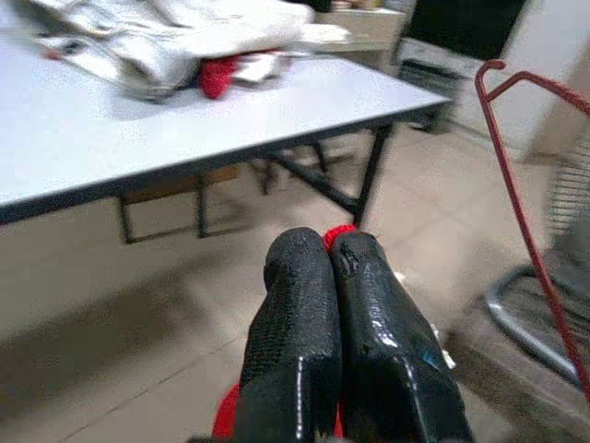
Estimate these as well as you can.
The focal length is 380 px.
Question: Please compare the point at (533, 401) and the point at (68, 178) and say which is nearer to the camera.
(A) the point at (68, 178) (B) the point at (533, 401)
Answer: A

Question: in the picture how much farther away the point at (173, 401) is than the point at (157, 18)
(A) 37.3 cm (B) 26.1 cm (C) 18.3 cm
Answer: A

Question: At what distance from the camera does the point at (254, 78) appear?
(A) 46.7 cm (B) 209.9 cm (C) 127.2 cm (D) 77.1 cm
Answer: A

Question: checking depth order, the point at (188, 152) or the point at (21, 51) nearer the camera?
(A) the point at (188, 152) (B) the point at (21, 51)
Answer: A

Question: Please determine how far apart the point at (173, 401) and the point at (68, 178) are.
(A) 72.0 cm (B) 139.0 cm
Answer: A

